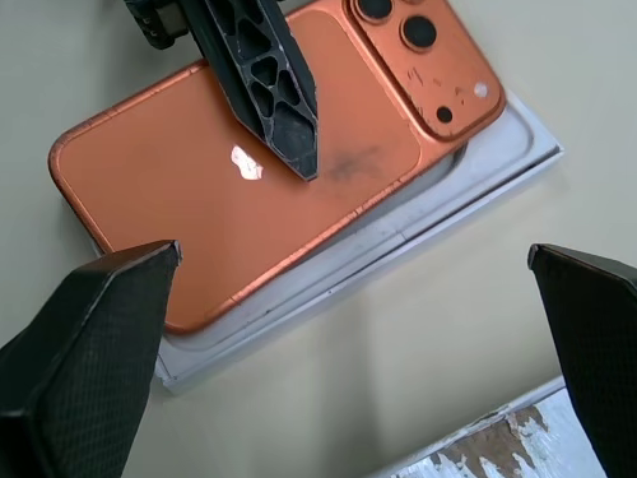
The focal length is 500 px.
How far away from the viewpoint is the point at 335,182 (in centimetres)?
17.3

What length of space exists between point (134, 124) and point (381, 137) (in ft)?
0.278

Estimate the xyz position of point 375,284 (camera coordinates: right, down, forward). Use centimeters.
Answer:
(2.1, 1.7, 18.6)

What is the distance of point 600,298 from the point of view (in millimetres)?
77

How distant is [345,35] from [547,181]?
10.2 centimetres

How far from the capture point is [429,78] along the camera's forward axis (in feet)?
0.626

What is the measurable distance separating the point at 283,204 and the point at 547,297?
92 mm

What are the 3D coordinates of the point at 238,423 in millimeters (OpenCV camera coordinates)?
(-26, 61, 167)

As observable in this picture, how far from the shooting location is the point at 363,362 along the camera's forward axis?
17.5 centimetres

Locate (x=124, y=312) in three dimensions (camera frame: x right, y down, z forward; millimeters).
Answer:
(-29, 11, 74)

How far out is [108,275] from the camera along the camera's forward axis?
7.2 centimetres

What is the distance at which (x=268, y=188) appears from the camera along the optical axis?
6.53 inches

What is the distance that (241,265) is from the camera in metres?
0.162

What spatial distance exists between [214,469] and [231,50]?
13.4 centimetres

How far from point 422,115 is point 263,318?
9.4 centimetres

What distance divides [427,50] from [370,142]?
4.7 cm

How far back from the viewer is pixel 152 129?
0.160 meters

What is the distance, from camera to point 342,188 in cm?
17.3
